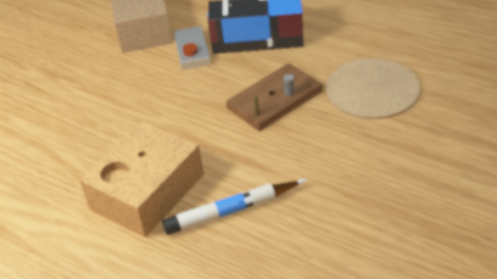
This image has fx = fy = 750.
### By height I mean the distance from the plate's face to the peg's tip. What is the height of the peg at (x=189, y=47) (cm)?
0.7 cm

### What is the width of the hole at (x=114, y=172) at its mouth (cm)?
2.9 cm

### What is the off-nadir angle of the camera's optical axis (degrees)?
47°

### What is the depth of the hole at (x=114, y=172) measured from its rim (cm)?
1.2 cm

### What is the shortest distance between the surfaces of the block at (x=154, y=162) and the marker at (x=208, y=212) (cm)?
0.7 cm

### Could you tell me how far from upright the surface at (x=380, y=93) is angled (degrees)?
90°

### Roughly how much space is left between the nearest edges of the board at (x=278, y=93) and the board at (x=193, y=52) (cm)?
7.7 cm

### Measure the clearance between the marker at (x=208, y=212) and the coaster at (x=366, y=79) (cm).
11.3 cm

